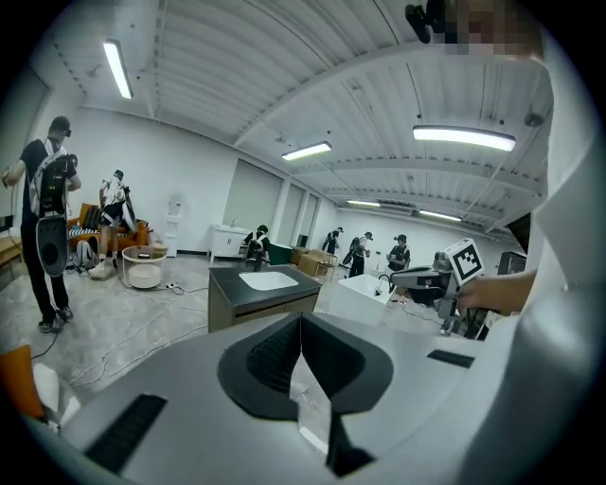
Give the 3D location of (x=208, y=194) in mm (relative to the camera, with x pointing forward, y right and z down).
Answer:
(2829, -2068, -1123)

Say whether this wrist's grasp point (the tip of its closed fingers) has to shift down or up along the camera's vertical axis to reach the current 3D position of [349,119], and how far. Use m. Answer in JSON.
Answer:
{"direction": "up", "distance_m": 1.863}

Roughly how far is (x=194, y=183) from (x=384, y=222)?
585.9 centimetres

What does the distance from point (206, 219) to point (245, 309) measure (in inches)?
120.81

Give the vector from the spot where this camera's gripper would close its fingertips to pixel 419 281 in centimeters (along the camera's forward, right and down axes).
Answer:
(13.1, 23.8, 2.4)

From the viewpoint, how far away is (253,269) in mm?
1170

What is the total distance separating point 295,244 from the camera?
5128 mm

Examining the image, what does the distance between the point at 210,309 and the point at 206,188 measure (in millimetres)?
2919

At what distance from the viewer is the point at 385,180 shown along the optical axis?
3104 millimetres

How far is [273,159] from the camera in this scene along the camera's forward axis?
349.0 centimetres

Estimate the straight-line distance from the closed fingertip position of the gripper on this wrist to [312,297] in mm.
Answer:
1116

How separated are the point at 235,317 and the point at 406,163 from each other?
3.17 metres

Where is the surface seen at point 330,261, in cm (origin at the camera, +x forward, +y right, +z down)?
(421.5, 91.0, 53.0)

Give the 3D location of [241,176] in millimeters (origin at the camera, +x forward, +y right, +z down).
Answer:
(3314, -1490, -1726)

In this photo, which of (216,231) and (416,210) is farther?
(416,210)

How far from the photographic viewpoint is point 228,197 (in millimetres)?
3210

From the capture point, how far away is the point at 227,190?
3121mm

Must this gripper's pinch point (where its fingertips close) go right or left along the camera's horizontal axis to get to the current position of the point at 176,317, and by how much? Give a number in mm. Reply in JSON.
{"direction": "left", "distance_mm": 1299}

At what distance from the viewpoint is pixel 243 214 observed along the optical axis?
11.842 ft

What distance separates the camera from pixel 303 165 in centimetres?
370.1

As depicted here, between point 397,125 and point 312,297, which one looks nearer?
point 312,297

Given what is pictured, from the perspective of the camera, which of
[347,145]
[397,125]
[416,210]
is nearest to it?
[397,125]

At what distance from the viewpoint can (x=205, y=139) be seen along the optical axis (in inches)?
95.12

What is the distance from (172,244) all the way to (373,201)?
568.4cm

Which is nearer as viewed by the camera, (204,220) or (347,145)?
(347,145)

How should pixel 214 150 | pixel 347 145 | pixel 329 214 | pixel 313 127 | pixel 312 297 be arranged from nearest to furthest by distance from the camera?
pixel 312 297 < pixel 313 127 < pixel 347 145 < pixel 214 150 < pixel 329 214

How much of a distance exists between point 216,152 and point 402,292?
21.001 ft
